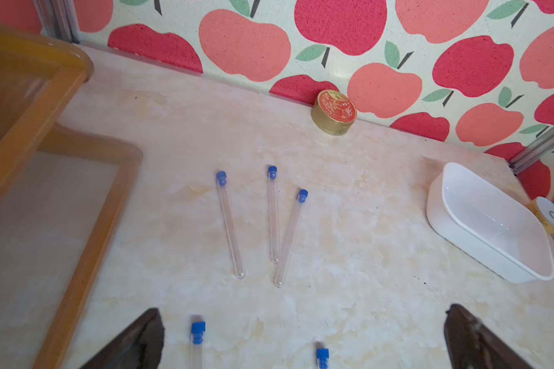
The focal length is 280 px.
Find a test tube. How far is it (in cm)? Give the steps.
Location: (220, 175)
Opposite edges: (220, 171), (241, 278)
Size in the image = √((241 − 220)² + (278 − 171)²) = 109 px
Physical size ≈ 15.8 cm
Depth = focal length × physical size ÷ size in the image = 280 × 15.8 ÷ 109 = 40.6 cm
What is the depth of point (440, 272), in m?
0.501
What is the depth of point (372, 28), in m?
0.555
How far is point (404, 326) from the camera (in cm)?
41.6
